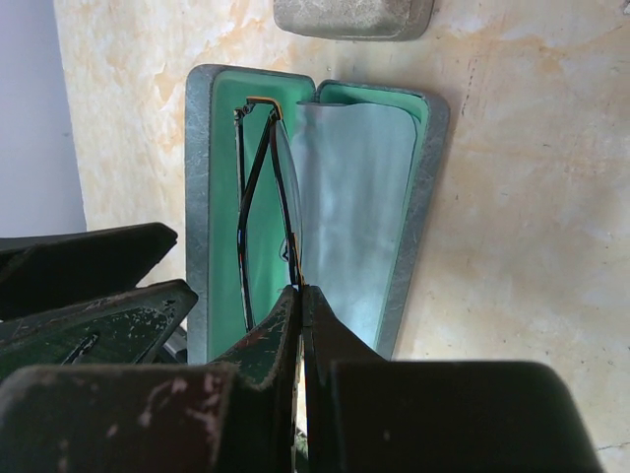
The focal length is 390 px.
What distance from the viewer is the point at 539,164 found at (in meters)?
0.139

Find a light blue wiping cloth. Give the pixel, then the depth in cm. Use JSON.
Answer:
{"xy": [349, 197], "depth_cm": 20.2}

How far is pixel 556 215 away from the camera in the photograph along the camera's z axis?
139 mm

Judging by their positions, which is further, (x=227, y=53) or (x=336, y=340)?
(x=227, y=53)

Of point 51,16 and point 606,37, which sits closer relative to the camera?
point 606,37

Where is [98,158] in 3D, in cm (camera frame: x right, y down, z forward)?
(-28.5, -10.7, 50.4)

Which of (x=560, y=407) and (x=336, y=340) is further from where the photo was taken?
(x=336, y=340)

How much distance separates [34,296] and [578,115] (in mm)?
226

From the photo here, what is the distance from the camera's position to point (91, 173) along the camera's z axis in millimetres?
543

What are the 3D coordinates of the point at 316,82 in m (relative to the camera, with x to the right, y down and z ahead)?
(0.001, -0.085, 0.209)

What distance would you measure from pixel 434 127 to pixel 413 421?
0.142 meters

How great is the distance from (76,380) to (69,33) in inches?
24.26

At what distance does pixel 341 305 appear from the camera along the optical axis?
22.4 centimetres

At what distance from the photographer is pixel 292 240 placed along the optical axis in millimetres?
144

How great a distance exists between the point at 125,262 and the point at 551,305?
0.185 m

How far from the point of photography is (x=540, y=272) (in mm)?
146

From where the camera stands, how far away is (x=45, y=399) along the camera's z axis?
3.1cm

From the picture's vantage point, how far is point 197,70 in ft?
0.465
